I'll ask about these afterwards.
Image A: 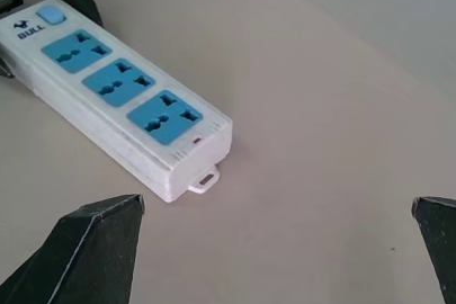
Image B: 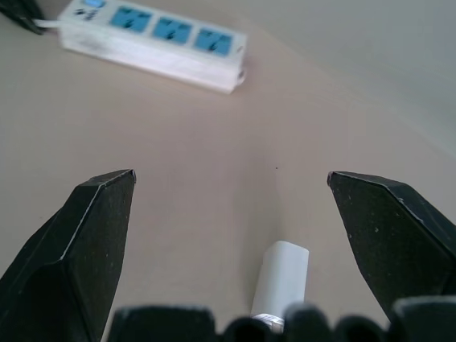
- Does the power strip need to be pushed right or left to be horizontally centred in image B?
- Right
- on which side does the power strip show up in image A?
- Left
